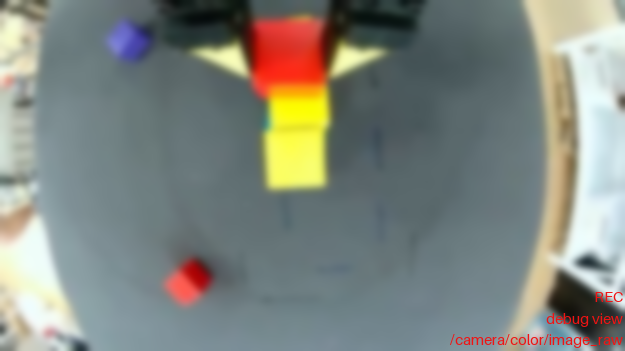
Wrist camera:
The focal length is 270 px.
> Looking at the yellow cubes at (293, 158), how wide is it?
3.0 cm
